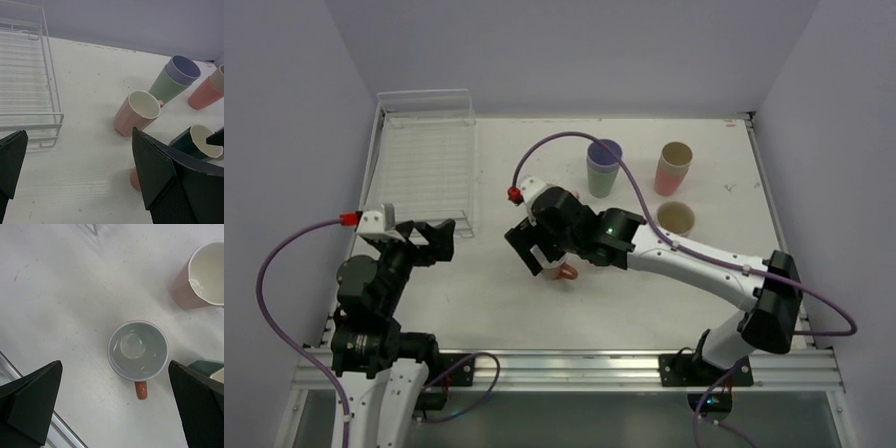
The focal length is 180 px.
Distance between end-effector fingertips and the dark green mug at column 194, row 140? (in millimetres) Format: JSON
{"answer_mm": 361}
